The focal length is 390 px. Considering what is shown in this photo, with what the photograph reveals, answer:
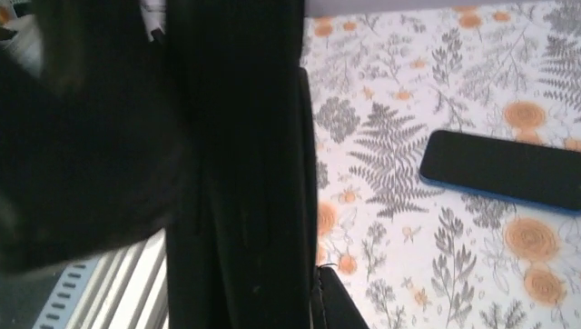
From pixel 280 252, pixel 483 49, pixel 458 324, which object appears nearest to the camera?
pixel 280 252

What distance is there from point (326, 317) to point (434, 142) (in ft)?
1.26

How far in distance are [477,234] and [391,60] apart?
258 millimetres

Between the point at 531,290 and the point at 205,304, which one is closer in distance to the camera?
the point at 205,304

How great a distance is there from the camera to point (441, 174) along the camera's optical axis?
395mm

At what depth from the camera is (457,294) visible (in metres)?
0.33

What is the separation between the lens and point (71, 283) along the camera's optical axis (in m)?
0.42

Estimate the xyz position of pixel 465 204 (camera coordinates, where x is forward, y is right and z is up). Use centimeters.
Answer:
(37.7, 16.9, -3.9)

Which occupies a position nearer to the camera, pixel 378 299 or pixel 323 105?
pixel 378 299

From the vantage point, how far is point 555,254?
33.3 cm

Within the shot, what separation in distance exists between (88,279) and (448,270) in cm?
36.9

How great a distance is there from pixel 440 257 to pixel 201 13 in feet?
1.16

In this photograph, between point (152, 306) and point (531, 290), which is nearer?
point (531, 290)

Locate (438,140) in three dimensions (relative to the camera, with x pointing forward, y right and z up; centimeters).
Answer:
(42.0, 16.0, 2.6)

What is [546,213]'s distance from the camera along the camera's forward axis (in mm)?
355

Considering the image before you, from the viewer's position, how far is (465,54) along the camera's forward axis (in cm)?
48.9

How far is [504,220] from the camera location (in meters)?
0.36

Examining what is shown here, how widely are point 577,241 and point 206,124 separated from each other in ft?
1.27

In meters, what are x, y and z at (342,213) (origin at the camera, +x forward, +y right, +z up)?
(0.403, 0.054, -0.050)

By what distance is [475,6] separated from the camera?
1.764ft

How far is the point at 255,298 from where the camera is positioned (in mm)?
61

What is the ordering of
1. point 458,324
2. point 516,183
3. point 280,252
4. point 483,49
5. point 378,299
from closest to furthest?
point 280,252, point 458,324, point 378,299, point 516,183, point 483,49

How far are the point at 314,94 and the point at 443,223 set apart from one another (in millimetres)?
233
